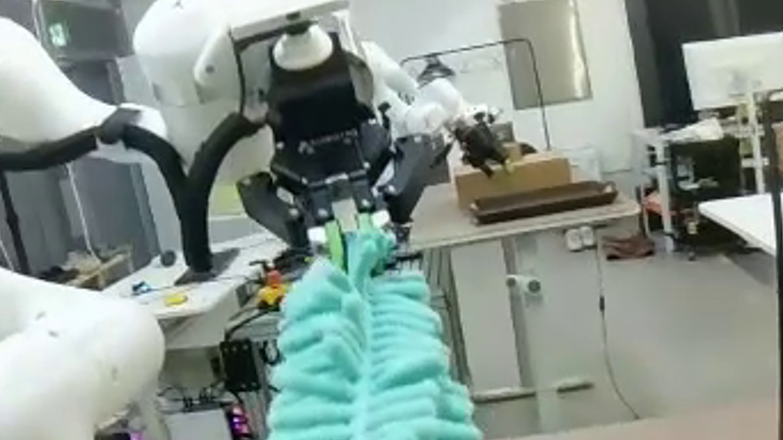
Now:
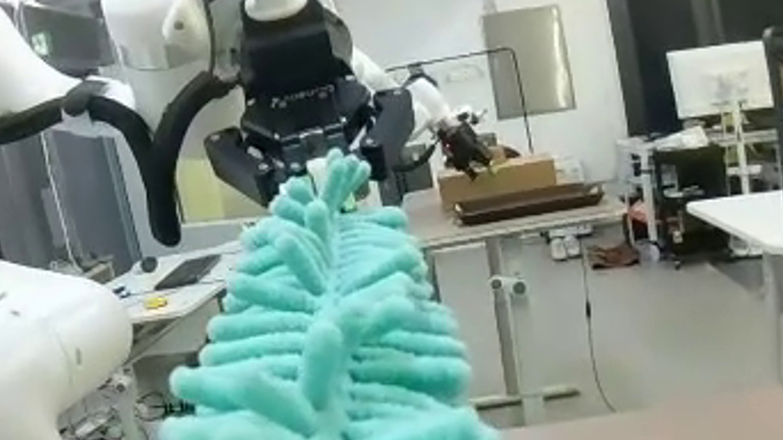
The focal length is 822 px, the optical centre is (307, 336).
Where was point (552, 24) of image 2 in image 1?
[569, 14]
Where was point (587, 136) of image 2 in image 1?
[603, 126]
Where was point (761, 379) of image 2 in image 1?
[773, 373]
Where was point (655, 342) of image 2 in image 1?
[669, 335]
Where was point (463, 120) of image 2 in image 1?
[480, 119]
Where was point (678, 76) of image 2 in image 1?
[694, 68]
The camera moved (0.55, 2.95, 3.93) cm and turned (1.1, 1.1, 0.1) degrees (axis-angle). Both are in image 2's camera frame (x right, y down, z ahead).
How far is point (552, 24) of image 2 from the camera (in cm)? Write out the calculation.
In image 1: (569, 14)
Lens distortion: too large to triangulate
Depth ~ 533.2 cm
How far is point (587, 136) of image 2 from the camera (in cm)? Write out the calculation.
In image 1: (603, 126)
Lens distortion: too large to triangulate
Depth ~ 556.8 cm
